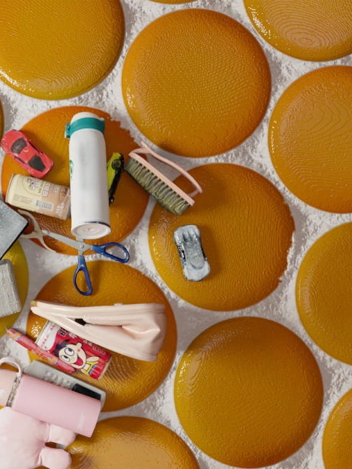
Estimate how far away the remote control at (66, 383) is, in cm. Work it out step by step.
Opposite edges: (29, 365), (105, 399)
Physical span parallel to the image plane ≈ 15.0 cm
Span in pixels = √((105 - 29)² + (399 - 365)²) = 83 px
Focal length ≈ 640 px
Depth = focal length × physical span / span in pixels = 640 × 15.0 / 83 = 115.7 cm
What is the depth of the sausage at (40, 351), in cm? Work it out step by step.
Opposite edges: (6, 328), (72, 373)
Physical span parallel to the image plane ≈ 14.3 cm
Span in pixels = √((72 - 6)² + (373 - 328)²) = 80 px
Depth = focal length × physical span / span in pixels = 640 × 14.3 / 80 = 114.4 cm
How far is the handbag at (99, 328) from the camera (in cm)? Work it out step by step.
Opposite edges: (30, 309), (165, 313)
Physical span parallel to the image plane ≈ 22.8 cm
Span in pixels = √((165 - 30)² + (313 - 309)²) = 135 px
Depth = focal length × physical span / span in pixels = 640 × 22.8 / 135 = 108.1 cm
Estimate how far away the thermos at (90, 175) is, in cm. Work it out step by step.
Opposite edges: (83, 112), (91, 239)
Physical span parallel to the image plane ≈ 22.2 cm
Span in pixels = √((91 - 83)² + (239 - 112)²) = 127 px
Depth = focal length × physical span / span in pixels = 640 × 22.2 / 127 = 111.9 cm
